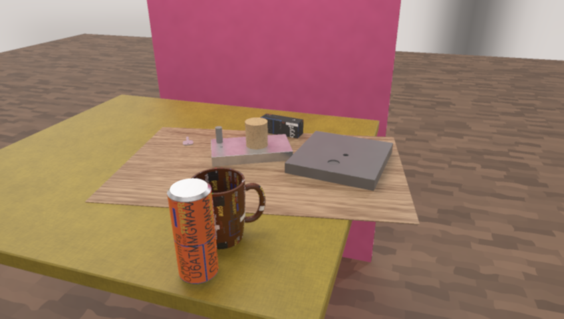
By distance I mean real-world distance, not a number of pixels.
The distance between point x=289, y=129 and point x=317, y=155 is 160 millimeters.
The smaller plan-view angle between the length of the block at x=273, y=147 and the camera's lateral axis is 9 degrees.
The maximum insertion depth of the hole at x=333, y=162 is 3 millimeters.
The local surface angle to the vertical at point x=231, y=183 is 1 degree.
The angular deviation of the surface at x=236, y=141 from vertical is 90 degrees.
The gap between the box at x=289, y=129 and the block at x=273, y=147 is 33 millimeters.
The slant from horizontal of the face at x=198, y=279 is 89 degrees.
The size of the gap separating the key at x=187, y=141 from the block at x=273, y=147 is 50 millimeters.
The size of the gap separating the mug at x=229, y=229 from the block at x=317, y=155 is 182 millimeters.
